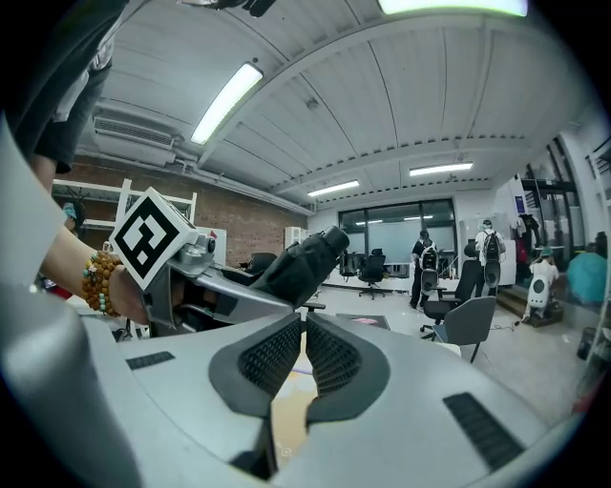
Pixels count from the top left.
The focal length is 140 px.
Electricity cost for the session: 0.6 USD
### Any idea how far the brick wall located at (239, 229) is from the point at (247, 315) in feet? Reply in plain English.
They're about 11.6 feet apart.

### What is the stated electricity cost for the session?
The stated electricity cost for the session is 0.6 USD.

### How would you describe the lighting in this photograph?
Bright indoor lighting from overhead fixtures

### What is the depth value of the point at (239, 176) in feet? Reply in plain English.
10.4 feet from the camera.

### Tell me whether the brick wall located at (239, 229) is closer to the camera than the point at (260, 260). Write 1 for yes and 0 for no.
0

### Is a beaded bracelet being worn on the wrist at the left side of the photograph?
Yes, it is.

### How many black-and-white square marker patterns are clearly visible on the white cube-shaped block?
One marker pattern

